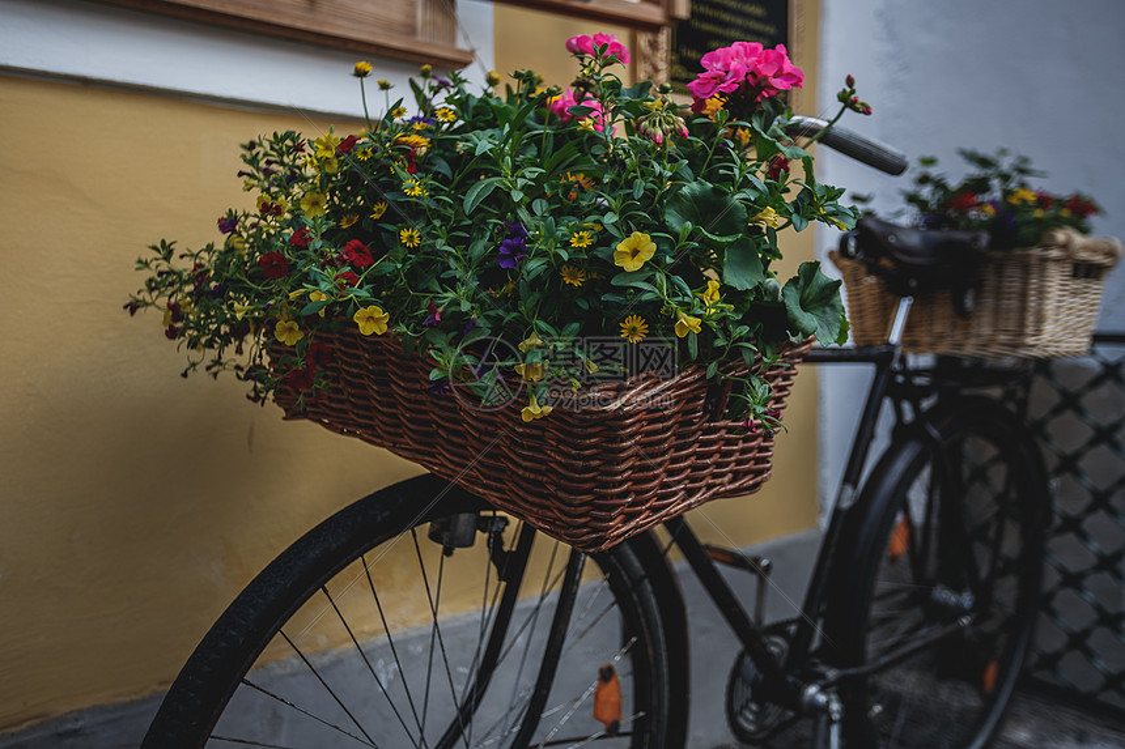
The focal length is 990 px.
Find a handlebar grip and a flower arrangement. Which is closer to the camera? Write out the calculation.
Handlebar grip: pixel (850, 144), depth ≈ 112.7 cm
Flower arrangement: pixel (518, 233), depth ≈ 78.6 cm
Compare the depths: 78.6 < 112.7
Answer: flower arrangement
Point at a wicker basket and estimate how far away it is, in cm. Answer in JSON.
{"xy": [556, 451], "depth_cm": 76.6}
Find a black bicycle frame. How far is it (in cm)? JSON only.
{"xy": [830, 544], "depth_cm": 137.4}
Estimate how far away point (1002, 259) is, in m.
1.400
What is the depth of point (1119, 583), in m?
1.838
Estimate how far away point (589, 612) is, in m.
1.486
